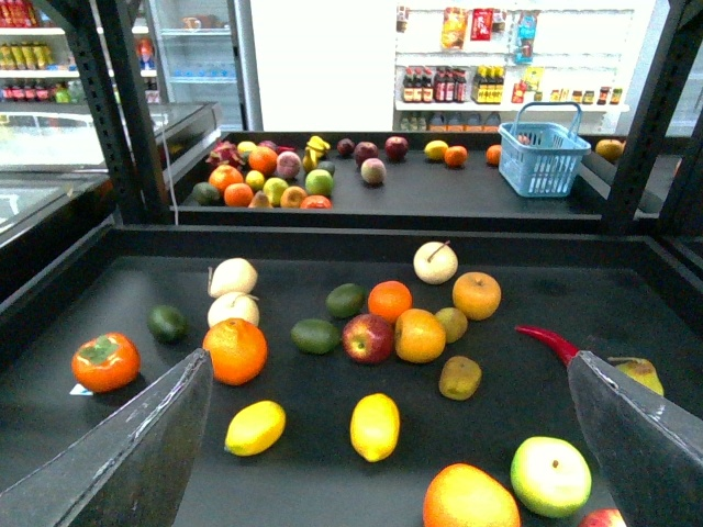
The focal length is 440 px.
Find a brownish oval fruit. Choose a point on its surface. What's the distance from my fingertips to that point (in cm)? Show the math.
Where the fingertips would meet: pixel (386, 367), depth: about 10.0 cm
Brownish oval fruit: pixel (458, 376), depth: about 63.5 cm
Ahead = object depth - fingertip depth = 63.5 - 10.0 = 53.5 cm
Right of the fingertips: about 14.7 cm
Down from the fingertips: about 13.4 cm
Total distance = sqrt(ahead^2 + right^2 + down^2) = sqrt(53.5^2 + 14.7^2 + 13.4^2) = 57.1 cm
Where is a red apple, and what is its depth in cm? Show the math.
Pixel: (367, 337)
Edges: (343, 338), (393, 338)
Span in the image = 393 - 343 = 50 px
Real span: about 8.0 cm
Distance = focal length * real span / span in the image = 440 * 8.0 / 50 = 70.4 cm
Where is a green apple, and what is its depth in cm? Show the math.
Pixel: (549, 475)
Edges: (510, 477), (591, 477)
Span in the image = 591 - 510 = 81 px
Real span: about 8.6 cm
Distance = focal length * real span / span in the image = 440 * 8.6 / 81 = 46.7 cm
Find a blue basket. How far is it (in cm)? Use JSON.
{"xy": [543, 157], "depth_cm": 129.7}
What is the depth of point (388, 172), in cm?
155.1
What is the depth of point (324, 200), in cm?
118.4
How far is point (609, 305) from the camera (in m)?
0.85
